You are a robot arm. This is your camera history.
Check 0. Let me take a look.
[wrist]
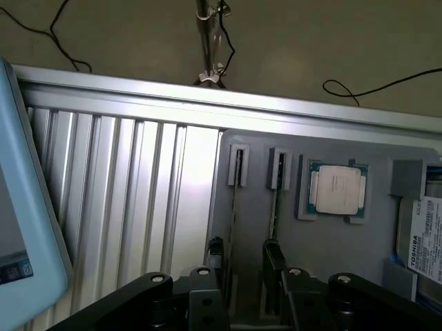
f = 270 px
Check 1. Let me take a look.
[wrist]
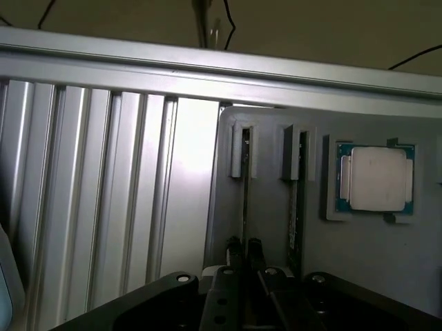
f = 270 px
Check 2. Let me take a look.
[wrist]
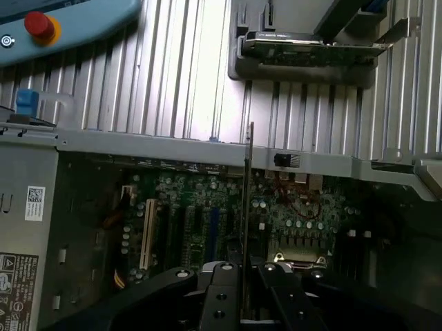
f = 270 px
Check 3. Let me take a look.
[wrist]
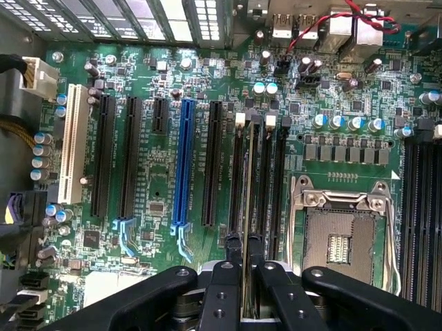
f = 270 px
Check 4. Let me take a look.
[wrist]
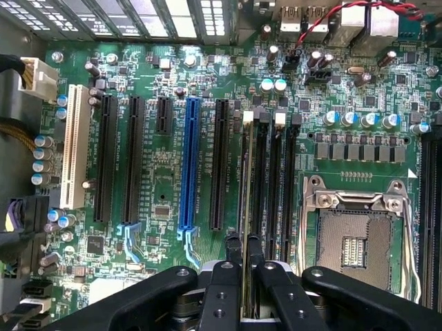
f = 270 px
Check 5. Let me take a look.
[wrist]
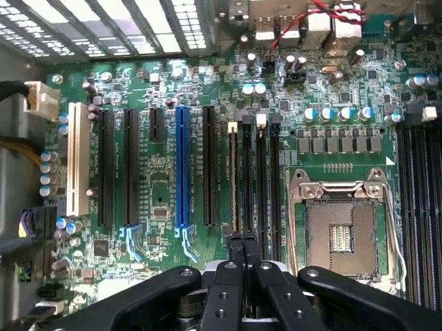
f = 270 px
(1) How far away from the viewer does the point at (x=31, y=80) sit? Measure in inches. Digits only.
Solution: 8.4
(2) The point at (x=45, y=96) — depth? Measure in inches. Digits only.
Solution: 7.8
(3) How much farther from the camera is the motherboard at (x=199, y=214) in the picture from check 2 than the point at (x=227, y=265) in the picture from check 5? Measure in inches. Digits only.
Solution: 9.2
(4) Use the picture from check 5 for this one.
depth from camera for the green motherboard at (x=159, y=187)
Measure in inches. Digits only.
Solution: 8.3
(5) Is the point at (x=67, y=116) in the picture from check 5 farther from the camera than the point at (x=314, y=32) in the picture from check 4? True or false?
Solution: True
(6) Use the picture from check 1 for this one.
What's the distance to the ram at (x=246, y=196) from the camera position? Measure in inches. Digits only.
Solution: 7.2
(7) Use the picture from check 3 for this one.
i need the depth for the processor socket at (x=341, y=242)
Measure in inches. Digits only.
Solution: 7.6
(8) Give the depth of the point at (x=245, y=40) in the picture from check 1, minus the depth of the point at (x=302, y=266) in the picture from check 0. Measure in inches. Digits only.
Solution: 32.5
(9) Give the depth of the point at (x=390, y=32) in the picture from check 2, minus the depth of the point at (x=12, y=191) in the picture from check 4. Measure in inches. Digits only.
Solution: 4.1
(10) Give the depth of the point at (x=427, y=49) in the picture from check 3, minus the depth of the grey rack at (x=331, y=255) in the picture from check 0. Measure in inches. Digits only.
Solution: -2.2
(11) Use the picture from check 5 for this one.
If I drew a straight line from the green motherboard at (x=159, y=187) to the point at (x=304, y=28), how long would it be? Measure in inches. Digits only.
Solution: 6.2
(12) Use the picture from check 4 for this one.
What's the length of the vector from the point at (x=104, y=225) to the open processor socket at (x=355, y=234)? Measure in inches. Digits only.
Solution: 7.0
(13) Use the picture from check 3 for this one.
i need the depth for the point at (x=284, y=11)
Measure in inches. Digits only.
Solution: 7.2
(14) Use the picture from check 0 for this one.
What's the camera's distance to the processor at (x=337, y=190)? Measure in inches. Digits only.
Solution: 9.3
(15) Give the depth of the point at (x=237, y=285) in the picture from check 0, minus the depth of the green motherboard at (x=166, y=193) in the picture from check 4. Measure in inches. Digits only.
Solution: 1.9
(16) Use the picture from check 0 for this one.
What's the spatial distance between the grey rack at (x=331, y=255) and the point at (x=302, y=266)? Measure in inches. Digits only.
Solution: 1.1
